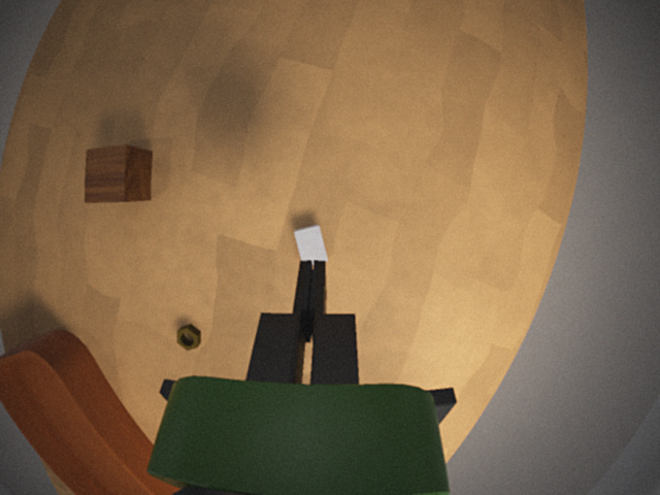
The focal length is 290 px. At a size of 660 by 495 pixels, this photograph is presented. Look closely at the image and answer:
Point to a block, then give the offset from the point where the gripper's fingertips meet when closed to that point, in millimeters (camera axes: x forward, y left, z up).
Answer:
(310, 243), offset (77, 6, 16)

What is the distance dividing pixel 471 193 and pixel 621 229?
1617 mm

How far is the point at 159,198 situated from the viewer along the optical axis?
0.675 ft

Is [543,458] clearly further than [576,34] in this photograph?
Yes

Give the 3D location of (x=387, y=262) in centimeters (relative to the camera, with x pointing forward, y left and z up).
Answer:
(23.0, -4.6, -1.2)

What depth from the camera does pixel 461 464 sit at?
115.0 cm

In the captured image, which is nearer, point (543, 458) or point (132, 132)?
point (132, 132)

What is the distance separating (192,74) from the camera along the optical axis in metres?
0.190

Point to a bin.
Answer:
[69,423]

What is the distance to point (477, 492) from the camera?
4.088 ft

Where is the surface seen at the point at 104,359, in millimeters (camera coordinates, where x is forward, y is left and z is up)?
(225, 232, -115)

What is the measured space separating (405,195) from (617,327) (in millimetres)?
1981

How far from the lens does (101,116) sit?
186mm

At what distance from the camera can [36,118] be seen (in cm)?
17.4

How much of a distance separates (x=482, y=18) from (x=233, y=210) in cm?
29.7

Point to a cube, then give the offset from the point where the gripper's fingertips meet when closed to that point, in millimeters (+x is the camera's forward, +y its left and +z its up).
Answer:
(118, 174), offset (31, 139, 64)

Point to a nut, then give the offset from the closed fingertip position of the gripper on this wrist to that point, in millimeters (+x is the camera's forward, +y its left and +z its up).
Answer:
(185,340), offset (92, 118, -67)

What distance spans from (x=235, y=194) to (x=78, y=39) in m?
0.257

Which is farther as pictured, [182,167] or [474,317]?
[474,317]

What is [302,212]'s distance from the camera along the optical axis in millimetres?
218

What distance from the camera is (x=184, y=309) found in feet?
0.732
